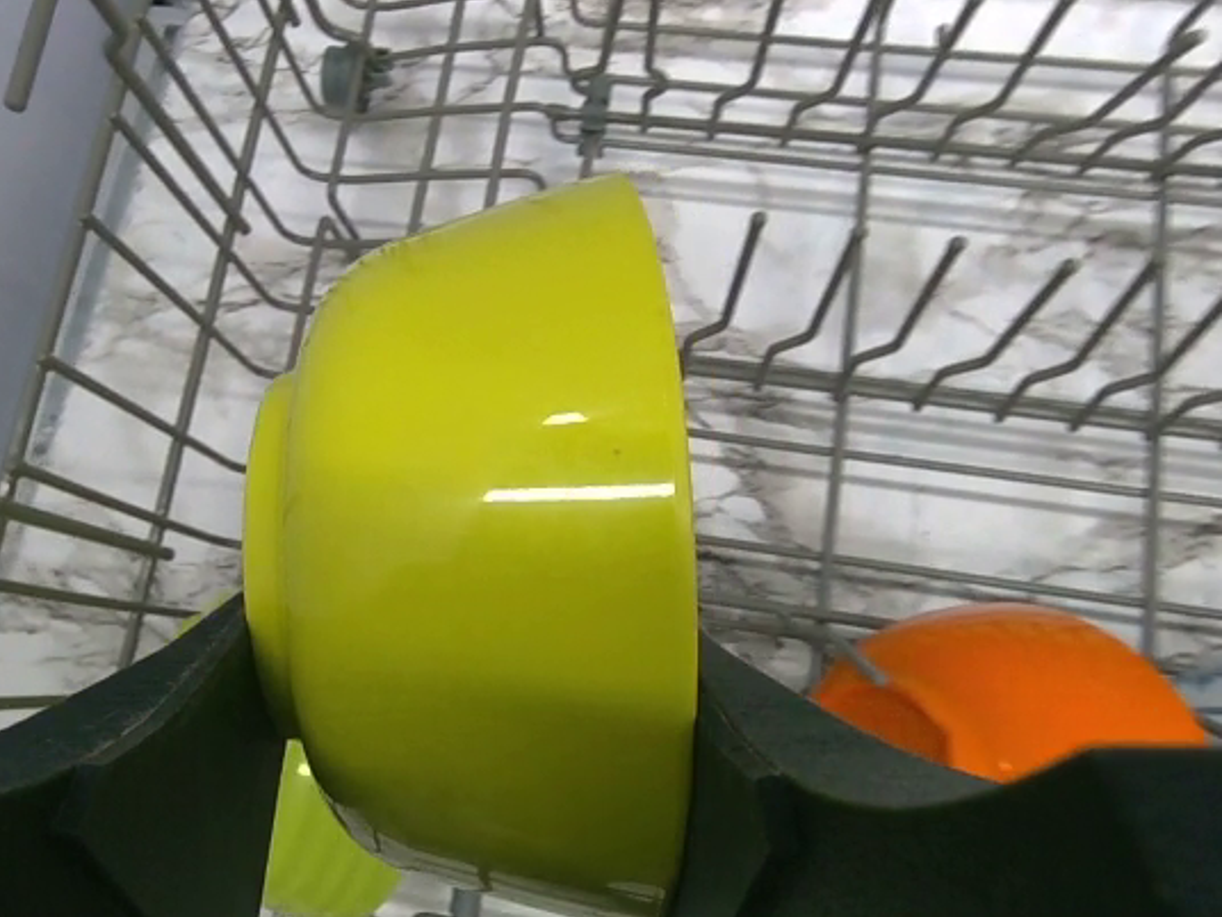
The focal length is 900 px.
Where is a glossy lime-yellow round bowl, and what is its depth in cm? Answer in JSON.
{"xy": [470, 537], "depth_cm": 9.1}
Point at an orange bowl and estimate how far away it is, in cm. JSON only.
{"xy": [1001, 690], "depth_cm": 22.1}
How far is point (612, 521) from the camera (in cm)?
8.8
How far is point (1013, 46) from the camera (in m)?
0.397
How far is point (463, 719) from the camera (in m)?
0.095
